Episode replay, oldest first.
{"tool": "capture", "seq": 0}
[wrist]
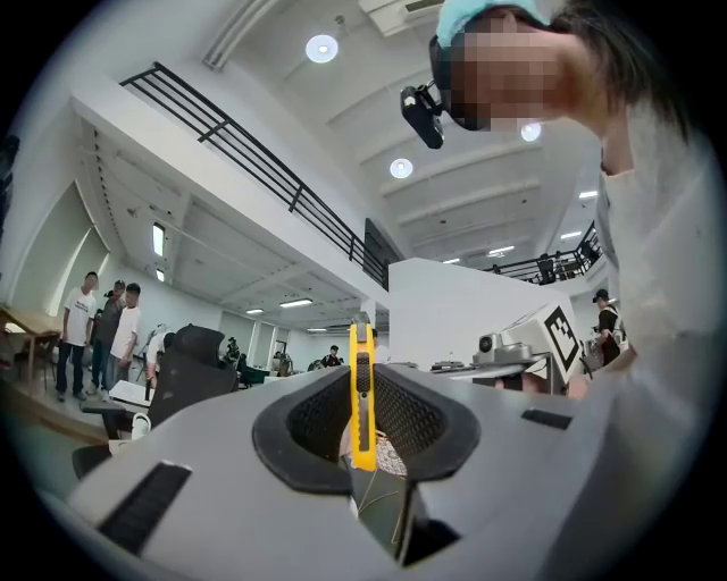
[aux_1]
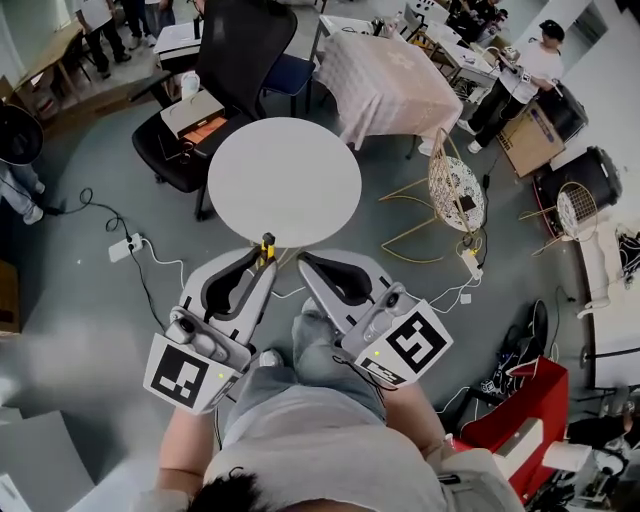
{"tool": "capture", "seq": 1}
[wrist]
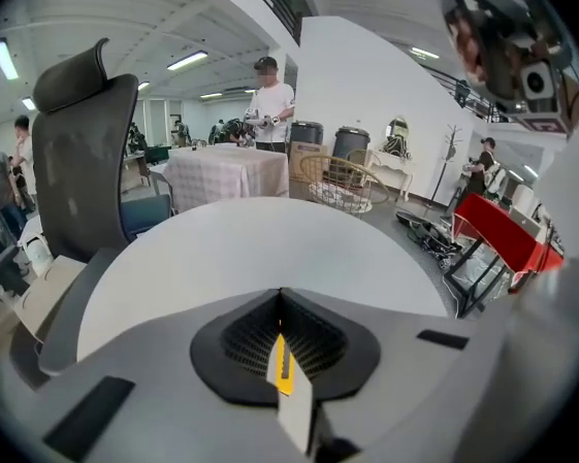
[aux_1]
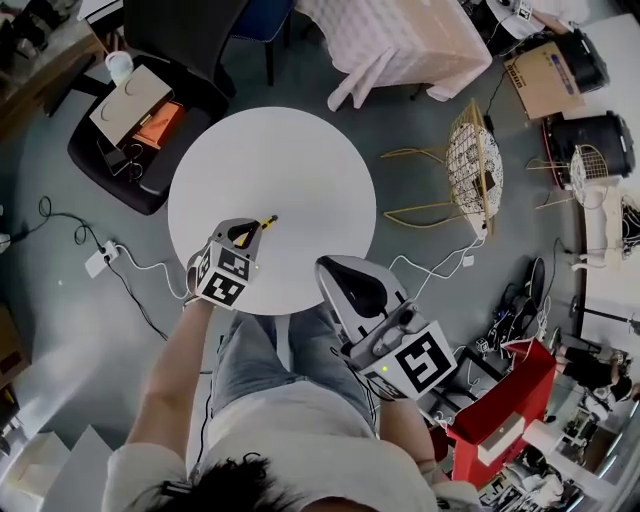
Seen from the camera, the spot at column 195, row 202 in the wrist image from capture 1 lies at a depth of 0.86m.
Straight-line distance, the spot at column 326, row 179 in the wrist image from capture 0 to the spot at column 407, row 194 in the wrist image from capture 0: 2.76m.
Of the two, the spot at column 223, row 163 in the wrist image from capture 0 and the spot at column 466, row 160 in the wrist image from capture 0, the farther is the spot at column 466, row 160 in the wrist image from capture 0.
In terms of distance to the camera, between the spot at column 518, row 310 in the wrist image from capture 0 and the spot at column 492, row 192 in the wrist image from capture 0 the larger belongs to the spot at column 492, row 192 in the wrist image from capture 0.
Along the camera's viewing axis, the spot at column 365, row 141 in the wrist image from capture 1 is 2.33m out.
